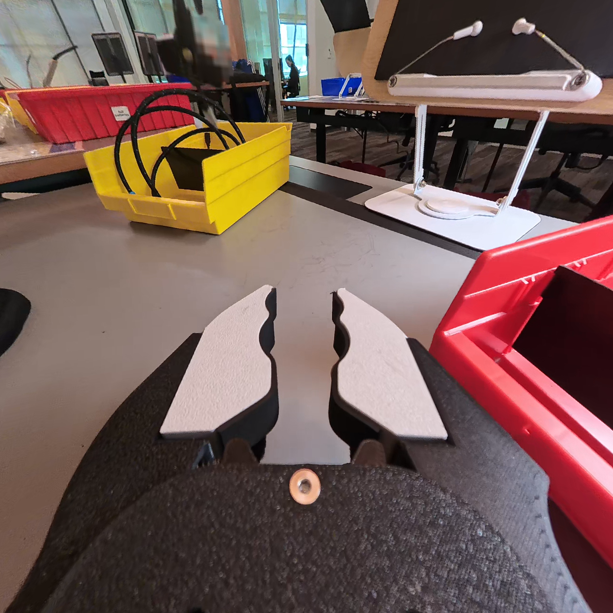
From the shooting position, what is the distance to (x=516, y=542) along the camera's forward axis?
46mm

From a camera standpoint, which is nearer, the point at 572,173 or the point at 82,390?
the point at 82,390

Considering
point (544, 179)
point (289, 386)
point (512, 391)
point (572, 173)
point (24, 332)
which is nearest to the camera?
point (512, 391)

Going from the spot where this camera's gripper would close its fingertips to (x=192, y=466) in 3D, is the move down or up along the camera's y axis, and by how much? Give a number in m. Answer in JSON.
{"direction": "down", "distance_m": 0.043}

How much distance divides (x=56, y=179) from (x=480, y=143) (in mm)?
4789

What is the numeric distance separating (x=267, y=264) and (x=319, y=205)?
19.9 centimetres

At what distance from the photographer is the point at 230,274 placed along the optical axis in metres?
0.312

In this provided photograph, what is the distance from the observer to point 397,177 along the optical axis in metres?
2.560

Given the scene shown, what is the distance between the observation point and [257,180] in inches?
17.25

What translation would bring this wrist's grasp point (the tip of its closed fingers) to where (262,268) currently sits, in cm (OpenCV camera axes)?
(-5.3, -3.9, 17.4)

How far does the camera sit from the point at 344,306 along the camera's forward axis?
112mm

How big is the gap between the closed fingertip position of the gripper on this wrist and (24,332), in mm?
295

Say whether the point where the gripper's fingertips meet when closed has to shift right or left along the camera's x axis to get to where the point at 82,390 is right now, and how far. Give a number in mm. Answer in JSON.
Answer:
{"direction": "left", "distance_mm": 175}

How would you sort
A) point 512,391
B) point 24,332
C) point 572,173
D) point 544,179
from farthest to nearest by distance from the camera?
point 572,173, point 544,179, point 24,332, point 512,391

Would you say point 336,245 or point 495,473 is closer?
point 495,473

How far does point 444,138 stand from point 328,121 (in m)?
3.044

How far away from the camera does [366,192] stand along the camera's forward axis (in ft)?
1.617

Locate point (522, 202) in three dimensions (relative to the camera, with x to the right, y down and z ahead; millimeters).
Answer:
(1244, -598, 1481)

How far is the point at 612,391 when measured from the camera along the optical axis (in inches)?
6.11

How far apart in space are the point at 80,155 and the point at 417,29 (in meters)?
0.700

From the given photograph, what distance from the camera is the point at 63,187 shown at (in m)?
0.622

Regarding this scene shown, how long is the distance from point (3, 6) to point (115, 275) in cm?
786.5

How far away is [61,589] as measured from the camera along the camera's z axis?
0.038m

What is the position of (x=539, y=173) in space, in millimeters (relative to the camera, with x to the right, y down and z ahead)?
(2354, -1346, 2603)

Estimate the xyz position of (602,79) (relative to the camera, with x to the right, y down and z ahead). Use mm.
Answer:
(261, -200, 227)

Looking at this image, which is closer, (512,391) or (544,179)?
(512,391)

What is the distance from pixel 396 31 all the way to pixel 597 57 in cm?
22.4
